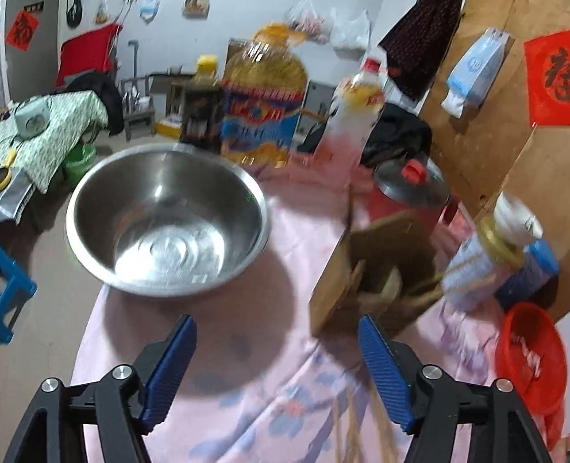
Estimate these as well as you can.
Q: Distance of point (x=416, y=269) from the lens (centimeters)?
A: Approximately 33.9 centimeters.
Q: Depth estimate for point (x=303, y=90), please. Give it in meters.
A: 0.480 meters.
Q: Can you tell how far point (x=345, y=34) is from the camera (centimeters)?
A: The depth is 180.2 centimeters.
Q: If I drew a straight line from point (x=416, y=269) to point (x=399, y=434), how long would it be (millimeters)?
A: Just about 240 millimeters.
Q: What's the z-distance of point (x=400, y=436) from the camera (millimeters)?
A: Roughly 277 millimeters.
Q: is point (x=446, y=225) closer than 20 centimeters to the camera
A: no
